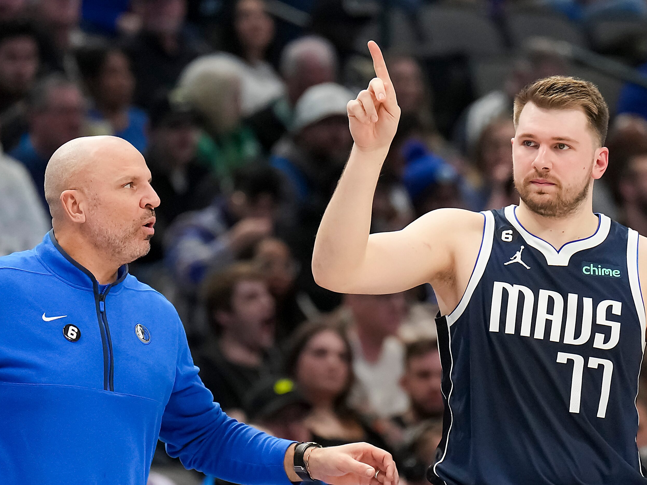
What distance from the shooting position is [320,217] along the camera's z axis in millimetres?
13852

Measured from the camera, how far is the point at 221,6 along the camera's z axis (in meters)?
18.6

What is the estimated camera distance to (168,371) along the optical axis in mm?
6128

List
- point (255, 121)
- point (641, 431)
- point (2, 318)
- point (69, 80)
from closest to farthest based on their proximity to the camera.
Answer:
point (2, 318), point (641, 431), point (69, 80), point (255, 121)

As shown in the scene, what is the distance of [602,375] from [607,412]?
109 millimetres

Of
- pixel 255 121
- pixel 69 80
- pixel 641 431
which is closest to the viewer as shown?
pixel 641 431

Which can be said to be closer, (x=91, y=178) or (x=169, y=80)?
(x=91, y=178)

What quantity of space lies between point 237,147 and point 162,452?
217 inches

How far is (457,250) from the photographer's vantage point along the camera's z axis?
608 centimetres

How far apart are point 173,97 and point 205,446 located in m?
9.03

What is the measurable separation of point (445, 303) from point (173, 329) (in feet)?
2.98

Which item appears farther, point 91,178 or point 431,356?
point 431,356

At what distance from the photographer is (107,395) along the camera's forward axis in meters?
5.66

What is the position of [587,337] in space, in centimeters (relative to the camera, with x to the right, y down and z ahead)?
(80, 29, 584)

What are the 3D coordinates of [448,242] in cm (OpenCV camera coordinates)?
(39, 0, 606)

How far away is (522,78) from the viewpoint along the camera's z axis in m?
17.7

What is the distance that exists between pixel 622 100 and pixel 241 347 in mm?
8845

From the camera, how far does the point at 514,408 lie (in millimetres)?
5763

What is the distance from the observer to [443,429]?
617cm

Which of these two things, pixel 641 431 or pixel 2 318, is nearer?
pixel 2 318

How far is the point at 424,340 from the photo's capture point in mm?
11821

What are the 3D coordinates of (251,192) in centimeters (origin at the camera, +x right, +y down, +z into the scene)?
(-51, -35, 1362)

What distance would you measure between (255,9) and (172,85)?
1.21 meters
